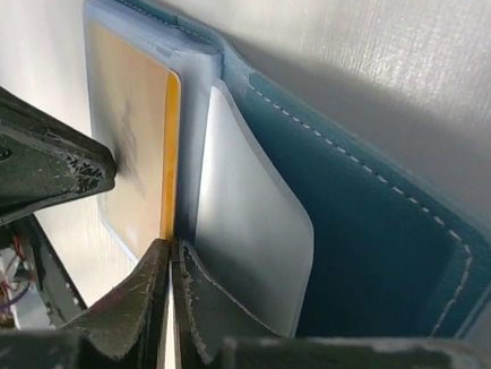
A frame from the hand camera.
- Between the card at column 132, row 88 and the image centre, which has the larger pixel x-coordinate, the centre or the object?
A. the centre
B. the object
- A
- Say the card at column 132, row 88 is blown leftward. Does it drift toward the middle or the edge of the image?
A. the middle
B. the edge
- B
